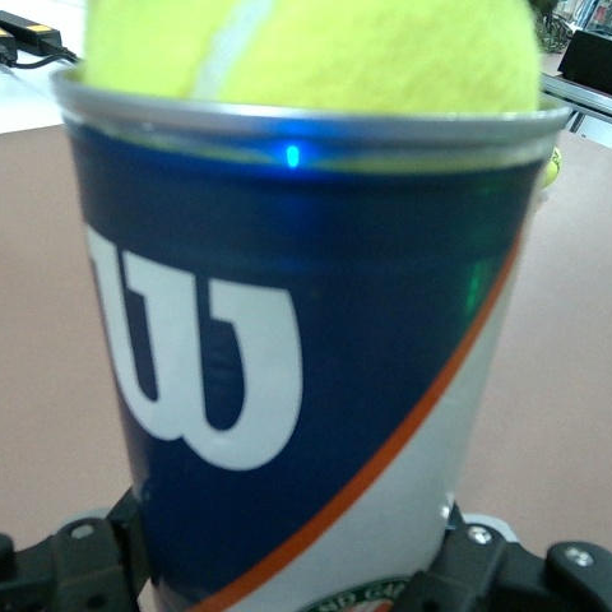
Along the hand's up/down axis, how far is the tennis ball can seen at column 304, row 268 from the gripper's pointing line? Answer in cm.
7.6 cm up
I need to know whether the yellow-green tennis ball seen at column 364, row 56 is less than 8 cm from the hand's fingertips. Yes or no?
no
Give the horizontal offset in the image from the fingertips to the tennis ball can seen at column 304, row 268. Answer in cm.
0.7 cm right
